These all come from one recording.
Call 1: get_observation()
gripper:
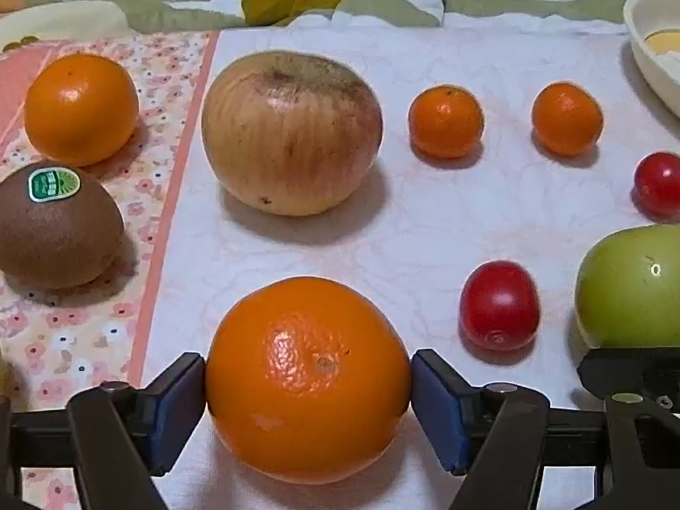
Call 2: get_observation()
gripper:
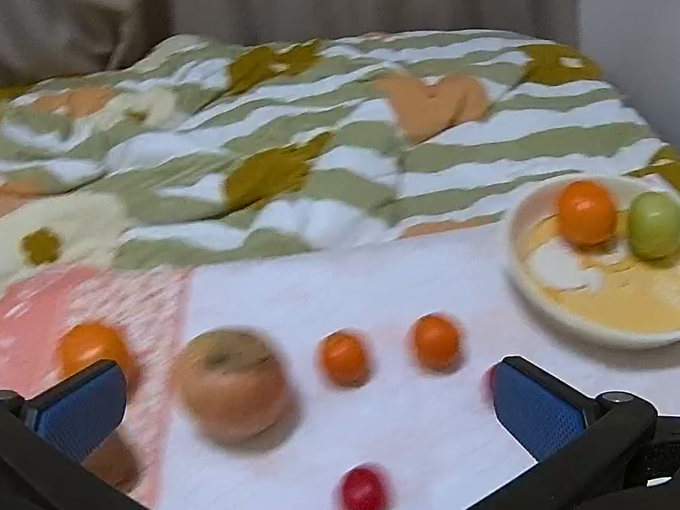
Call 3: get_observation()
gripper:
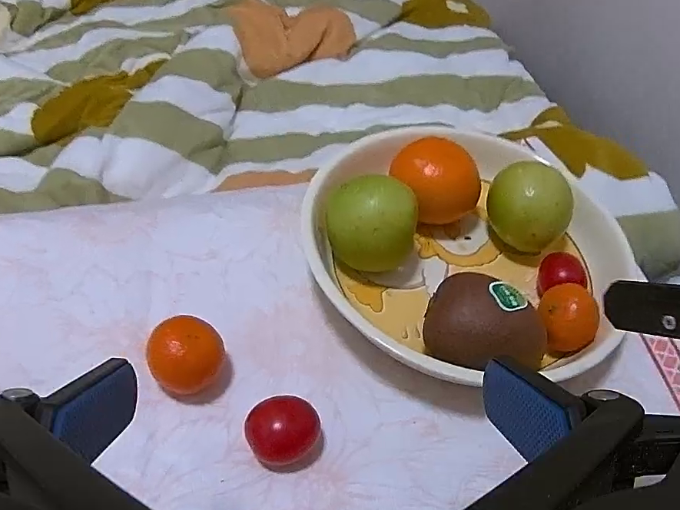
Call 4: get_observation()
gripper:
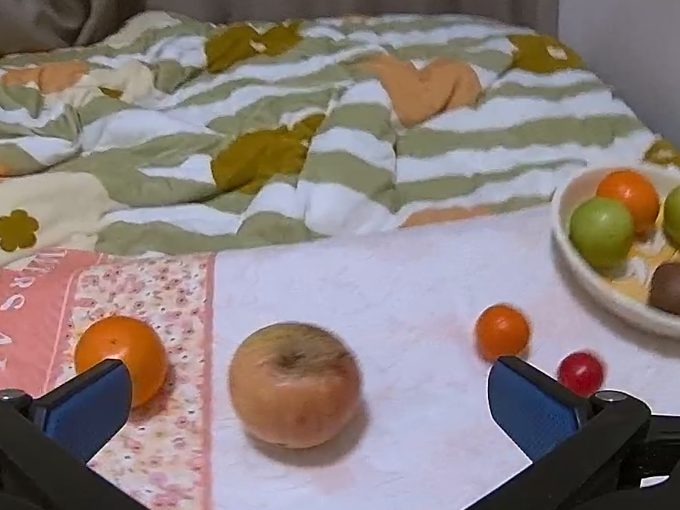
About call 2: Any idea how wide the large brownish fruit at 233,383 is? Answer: 67 millimeters
